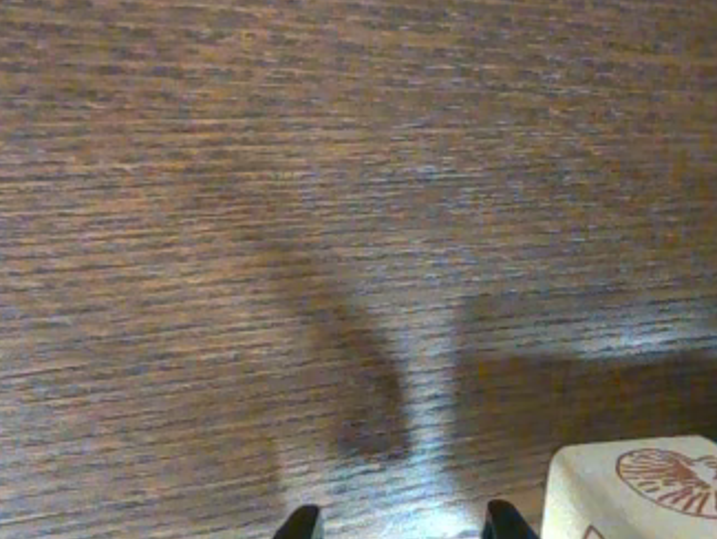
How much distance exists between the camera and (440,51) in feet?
0.320

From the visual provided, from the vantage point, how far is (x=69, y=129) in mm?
90

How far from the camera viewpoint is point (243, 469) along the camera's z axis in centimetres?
10.2

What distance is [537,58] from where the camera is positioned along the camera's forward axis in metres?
0.101

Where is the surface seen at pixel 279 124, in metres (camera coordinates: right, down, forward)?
(-0.010, -0.019, 0.095)

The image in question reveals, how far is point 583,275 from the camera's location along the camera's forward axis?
4.28 inches

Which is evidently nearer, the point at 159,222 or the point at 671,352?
the point at 159,222

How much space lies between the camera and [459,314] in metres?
0.105

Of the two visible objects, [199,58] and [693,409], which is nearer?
[199,58]

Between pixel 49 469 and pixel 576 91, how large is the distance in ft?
0.294

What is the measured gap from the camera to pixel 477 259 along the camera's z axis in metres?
0.104

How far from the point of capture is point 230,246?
9.6 centimetres

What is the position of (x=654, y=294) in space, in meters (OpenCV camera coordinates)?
(0.048, 0.004, 0.112)

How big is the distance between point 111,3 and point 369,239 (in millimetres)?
43

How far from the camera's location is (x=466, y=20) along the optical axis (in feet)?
0.320

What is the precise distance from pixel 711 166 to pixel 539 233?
1.23 inches

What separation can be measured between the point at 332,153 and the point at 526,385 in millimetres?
47

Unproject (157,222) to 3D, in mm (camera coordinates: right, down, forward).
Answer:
(-26, -6, 94)

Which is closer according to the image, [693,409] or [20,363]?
[20,363]

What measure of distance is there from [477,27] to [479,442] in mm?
61

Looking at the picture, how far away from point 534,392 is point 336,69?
57 mm
